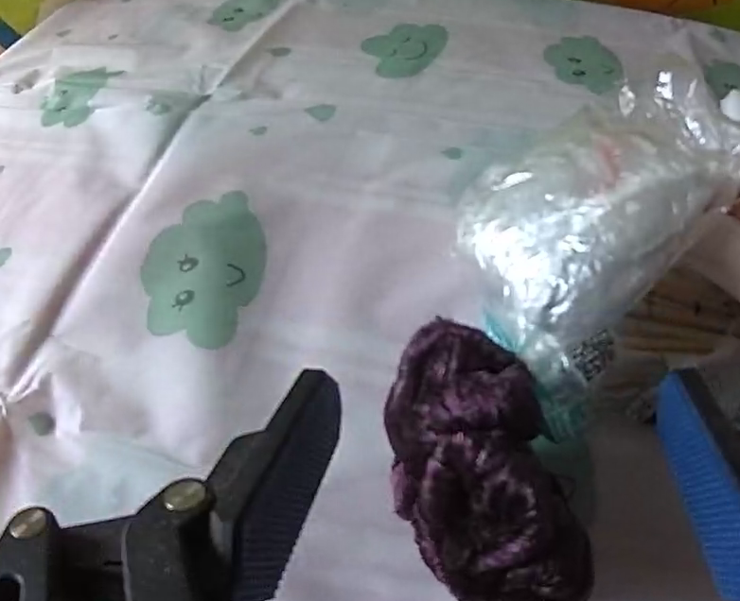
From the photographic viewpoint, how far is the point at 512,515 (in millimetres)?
88

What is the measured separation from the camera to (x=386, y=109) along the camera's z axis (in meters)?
0.246

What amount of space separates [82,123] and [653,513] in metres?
0.285

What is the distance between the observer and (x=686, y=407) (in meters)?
0.094

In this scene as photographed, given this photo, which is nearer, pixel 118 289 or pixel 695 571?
pixel 695 571

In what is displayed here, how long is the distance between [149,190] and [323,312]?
9.5cm

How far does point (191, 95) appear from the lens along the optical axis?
259mm

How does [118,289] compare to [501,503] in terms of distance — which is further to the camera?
[118,289]

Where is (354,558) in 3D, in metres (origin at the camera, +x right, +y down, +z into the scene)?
(-0.006, 0.062, 0.130)

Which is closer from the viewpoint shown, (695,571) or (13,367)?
(695,571)

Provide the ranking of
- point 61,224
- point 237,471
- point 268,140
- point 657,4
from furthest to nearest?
point 657,4 > point 268,140 > point 61,224 > point 237,471

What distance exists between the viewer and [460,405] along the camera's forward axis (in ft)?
0.334

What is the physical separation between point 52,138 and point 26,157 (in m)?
0.016

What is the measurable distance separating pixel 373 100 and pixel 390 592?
7.99 inches

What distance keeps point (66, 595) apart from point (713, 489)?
3.97 inches

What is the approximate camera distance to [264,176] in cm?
21.7

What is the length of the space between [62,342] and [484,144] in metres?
0.177

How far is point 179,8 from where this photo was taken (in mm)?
335

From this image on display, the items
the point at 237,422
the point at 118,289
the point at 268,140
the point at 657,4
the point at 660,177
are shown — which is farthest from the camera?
the point at 657,4

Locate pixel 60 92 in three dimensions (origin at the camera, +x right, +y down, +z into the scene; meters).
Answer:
(-0.179, -0.106, 0.275)

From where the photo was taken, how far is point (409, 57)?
0.277m

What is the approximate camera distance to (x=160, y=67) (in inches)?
11.09

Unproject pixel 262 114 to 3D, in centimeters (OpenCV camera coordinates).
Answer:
(-5.0, -8.0, 24.6)
